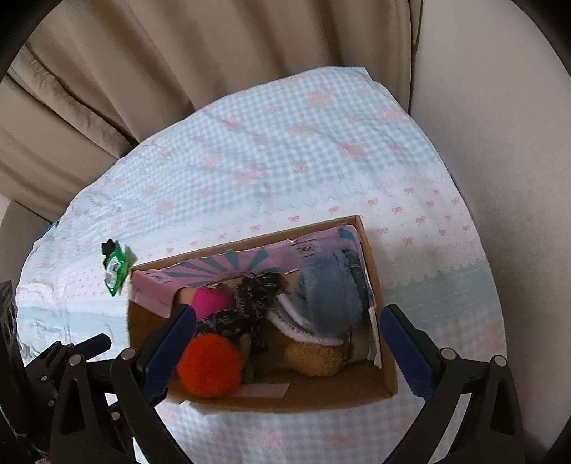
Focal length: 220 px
How much farther from the camera is the surface at x=148, y=116 than the surface at x=307, y=183?
Options: 20.2 centimeters | 29.2 centimeters | 14.0 centimeters | 42.1 centimeters
20.2 centimeters

How much farther from the camera is the surface at x=215, y=337 than the surface at x=369, y=253?
Options: 3.3 centimeters | 2.2 centimeters
3.3 centimeters

How much farther from the camera is the surface at x=197, y=220 than the surface at x=424, y=185?
Options: 10.1 centimeters | 5.9 centimeters
10.1 centimeters

Estimate the distance between the camera and the surface at x=341, y=188.
Options: 31.6 centimeters | 7.0 centimeters | 14.8 centimeters
31.6 centimeters

How far apart are the surface at x=341, y=188 and the surface at x=215, y=337 in real space, point to point?
Options: 46.9 centimeters | 26.3 centimeters
26.3 centimeters

Roughly how far is the surface at x=148, y=116 from the surface at x=424, y=185 in the actual scene?
Options: 80.4 centimeters | 20.9 centimeters | 10.6 centimeters | 41.0 centimeters
80.4 centimeters

